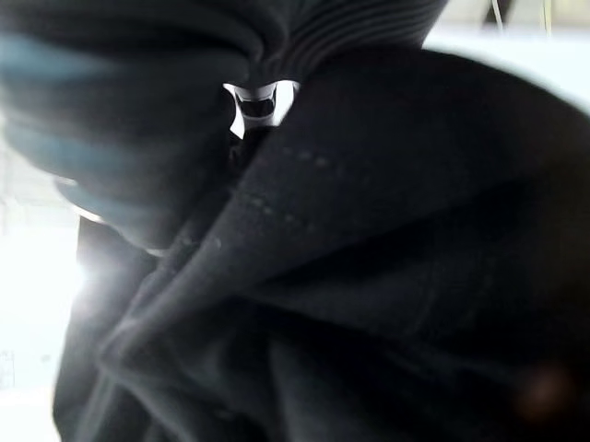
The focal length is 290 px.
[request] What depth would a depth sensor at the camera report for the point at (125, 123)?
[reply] Estimated at 6.1 centimeters.
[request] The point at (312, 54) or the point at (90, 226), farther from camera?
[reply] That's the point at (90, 226).
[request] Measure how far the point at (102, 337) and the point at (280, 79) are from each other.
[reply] Looks like 7.8 centimeters.
